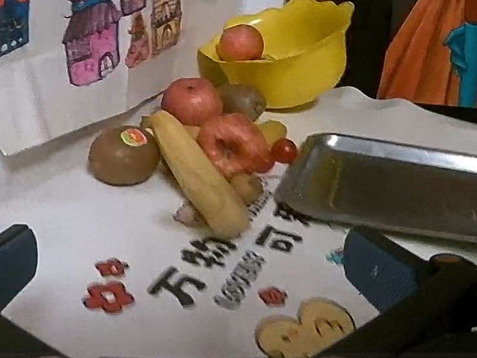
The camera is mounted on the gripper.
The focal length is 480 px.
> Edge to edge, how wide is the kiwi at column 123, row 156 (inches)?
2.5 inches
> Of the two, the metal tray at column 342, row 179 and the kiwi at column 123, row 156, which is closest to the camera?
the kiwi
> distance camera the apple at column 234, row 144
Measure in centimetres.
42.6 centimetres
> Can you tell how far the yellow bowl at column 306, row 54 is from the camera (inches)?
22.8 inches
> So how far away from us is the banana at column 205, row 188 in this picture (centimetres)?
36.6 centimetres
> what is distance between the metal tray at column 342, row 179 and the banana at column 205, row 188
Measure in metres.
0.176 metres
